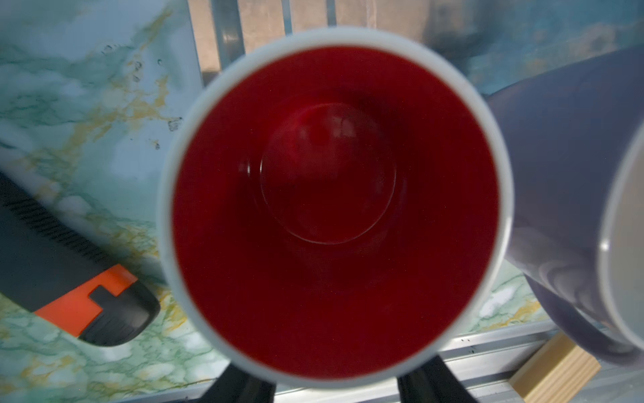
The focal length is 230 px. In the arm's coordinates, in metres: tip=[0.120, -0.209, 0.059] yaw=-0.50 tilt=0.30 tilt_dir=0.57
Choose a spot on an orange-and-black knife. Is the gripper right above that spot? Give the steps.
Orange-and-black knife: at (95, 315)
Spot straight below the gripper: (321, 257)
Error right in the image ~ -0.115 m
Error up in the image ~ -0.012 m
Image right, in the arm's axes = (cos(yaw), sin(yaw)) = (cos(-0.50), sin(-0.50)) = (0.878, -0.479)
Image up, in the arm's axes = (-sin(yaw), cos(yaw)) = (0.479, 0.878)
Move = error right * image right + error up * image up = -0.115 * (0.878, -0.479) + (-0.012) * (0.479, 0.878) = (-0.107, 0.045) m
New position = tip + move = (0.120, -0.209) + (-0.107, 0.045) = (0.013, -0.164) m
Length of the move = sqrt((-0.107)**2 + 0.045**2) = 0.116 m
Lined up (within 0.02 m)? 0.116 >= 0.02, so no
